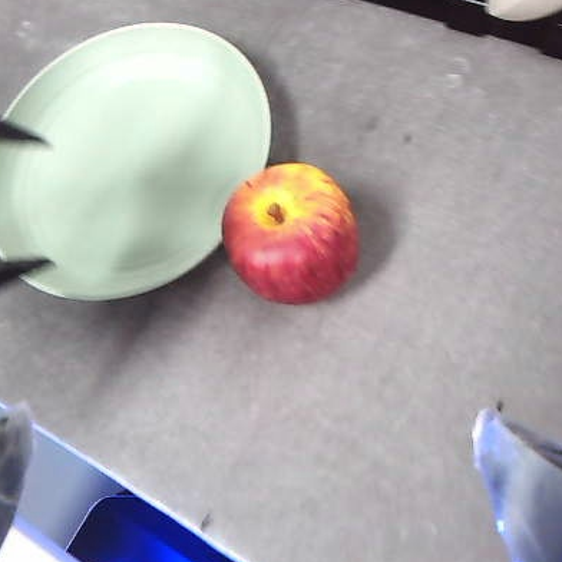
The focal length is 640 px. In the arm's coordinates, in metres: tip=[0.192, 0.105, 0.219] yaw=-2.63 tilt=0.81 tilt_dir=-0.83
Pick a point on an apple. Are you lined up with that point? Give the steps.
Apple: pixel (290, 232)
Spot straight below the gripper: (351, 520)
Offset right in the image: about -0.018 m
Offset up in the image: about 0.128 m
Image right, in the arm's axes = (cos(yaw), sin(yaw)) = (cos(-2.63), sin(-2.63)) = (-0.872, -0.490)
Image up, in the arm's axes = (-sin(yaw), cos(yaw)) = (0.490, -0.872)
Move = offset right * image right + offset up * image up = -0.018 * (-0.872, -0.490) + 0.128 * (0.490, -0.872) = (0.078, -0.103) m
New position = tip + move = (0.192, 0.105) + (0.078, -0.103) = (0.270, 0.002) m
Distance to move = sqrt(0.078^2 + (-0.103)^2) = 0.129 m
Lined up (within 0.02 m)? 0.129 >= 0.02, so no
